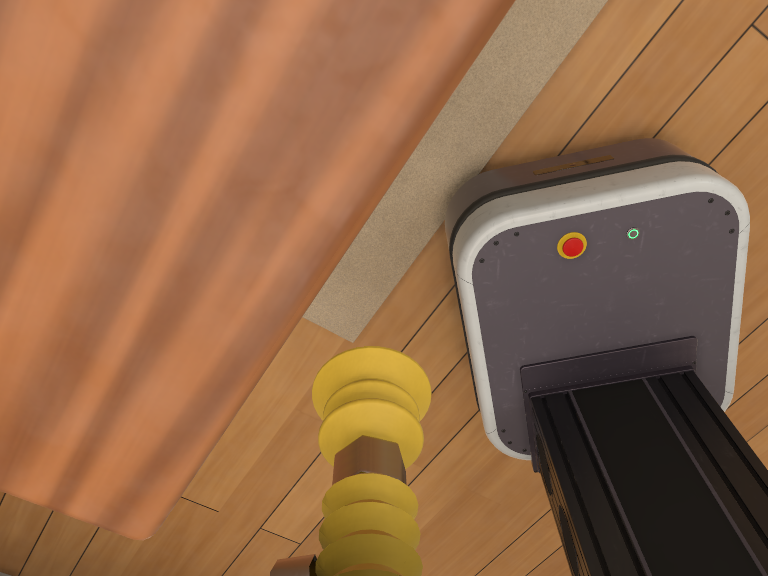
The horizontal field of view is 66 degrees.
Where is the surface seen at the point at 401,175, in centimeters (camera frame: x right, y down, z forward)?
(3.4, -22.1, 115.3)

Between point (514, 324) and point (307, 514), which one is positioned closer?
point (514, 324)

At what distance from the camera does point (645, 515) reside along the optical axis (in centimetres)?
83.8

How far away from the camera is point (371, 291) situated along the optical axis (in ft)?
4.21

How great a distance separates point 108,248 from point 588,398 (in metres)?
0.93

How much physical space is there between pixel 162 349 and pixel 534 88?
914 mm

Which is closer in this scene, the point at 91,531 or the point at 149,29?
the point at 149,29

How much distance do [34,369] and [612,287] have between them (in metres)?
0.88

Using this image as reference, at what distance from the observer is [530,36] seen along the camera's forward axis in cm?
102.9

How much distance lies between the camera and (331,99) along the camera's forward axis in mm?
288

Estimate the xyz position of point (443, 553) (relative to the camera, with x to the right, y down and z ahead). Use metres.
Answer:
(0.176, 0.784, 1.733)

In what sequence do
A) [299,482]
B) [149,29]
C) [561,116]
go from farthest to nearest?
[299,482] > [561,116] > [149,29]

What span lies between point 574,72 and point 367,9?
91.0 cm

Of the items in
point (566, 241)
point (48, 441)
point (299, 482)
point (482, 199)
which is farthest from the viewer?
point (299, 482)

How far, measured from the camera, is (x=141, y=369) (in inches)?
14.55

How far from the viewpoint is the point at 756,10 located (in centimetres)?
101.5

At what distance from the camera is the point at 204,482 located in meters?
1.58

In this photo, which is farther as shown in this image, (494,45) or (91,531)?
(91,531)

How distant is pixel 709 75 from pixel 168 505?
3.692 ft

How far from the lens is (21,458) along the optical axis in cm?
40.7

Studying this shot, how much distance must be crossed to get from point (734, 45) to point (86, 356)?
45.52 inches

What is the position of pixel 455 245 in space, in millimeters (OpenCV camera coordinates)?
(125, -74, 1026)

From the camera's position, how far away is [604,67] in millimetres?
1061
